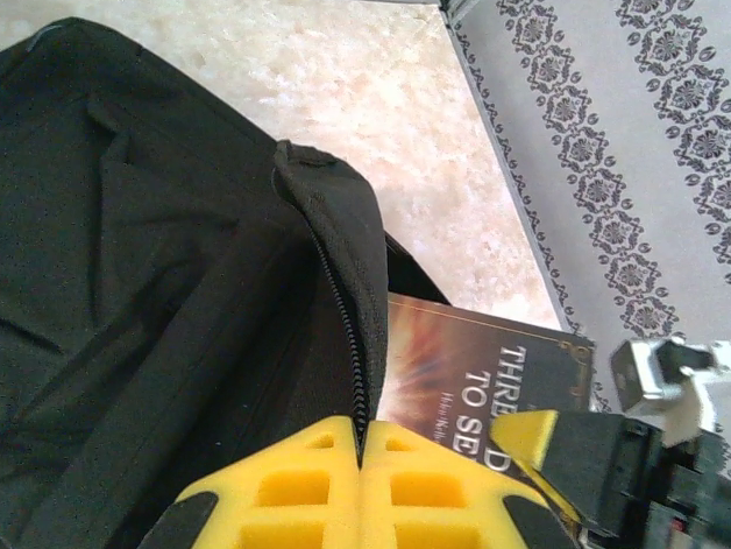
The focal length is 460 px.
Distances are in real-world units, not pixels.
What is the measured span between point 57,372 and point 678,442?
32.5 centimetres

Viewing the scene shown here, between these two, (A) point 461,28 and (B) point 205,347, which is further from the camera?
(A) point 461,28

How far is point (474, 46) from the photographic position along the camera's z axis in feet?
2.334

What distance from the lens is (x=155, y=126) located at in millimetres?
297

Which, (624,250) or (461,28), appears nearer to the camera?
(624,250)

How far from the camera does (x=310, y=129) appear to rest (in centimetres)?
49.4

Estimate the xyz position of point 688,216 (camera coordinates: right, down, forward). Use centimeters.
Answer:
(37.8, -6.8, 53.8)

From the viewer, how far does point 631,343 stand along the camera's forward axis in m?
0.285

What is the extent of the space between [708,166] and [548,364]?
1.265 ft

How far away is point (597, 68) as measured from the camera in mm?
577

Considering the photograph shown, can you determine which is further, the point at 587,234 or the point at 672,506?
the point at 587,234

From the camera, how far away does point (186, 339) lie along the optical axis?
0.265 metres

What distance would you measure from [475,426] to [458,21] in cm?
65.2

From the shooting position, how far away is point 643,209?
0.576m

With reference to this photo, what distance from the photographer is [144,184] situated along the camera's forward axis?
284mm

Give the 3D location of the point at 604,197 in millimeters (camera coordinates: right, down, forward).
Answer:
(317, -102, 611)

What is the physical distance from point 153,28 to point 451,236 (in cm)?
38.3

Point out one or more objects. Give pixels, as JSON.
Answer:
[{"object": "zipper", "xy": [350, 332]}]
